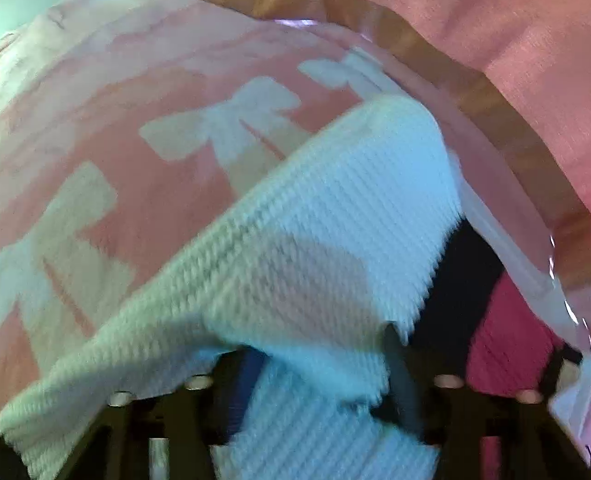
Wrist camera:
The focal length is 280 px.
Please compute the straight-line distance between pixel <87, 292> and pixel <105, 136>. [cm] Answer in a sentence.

The vector from pixel <87, 292> to pixel <105, 136> has a length of 10.1 centimetres.

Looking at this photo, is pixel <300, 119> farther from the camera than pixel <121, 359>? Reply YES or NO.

YES.

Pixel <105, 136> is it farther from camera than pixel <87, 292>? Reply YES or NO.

YES.

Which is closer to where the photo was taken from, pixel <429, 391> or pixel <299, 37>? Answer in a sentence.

When pixel <429, 391> and pixel <299, 37> are compared by distance to the camera, the closer is pixel <429, 391>.

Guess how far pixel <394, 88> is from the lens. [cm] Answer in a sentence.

Pixel <394, 88> sits 23.9 centimetres from the camera.

